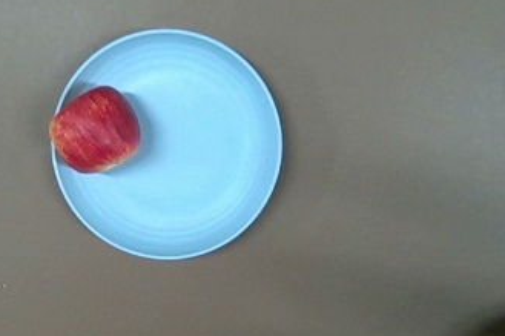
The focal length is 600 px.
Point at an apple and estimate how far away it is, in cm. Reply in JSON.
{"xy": [95, 134], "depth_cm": 47.1}
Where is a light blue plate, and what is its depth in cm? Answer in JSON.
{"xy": [198, 181], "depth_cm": 53.2}
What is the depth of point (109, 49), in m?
0.507
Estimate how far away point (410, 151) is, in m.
0.518
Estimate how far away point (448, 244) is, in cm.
52.5
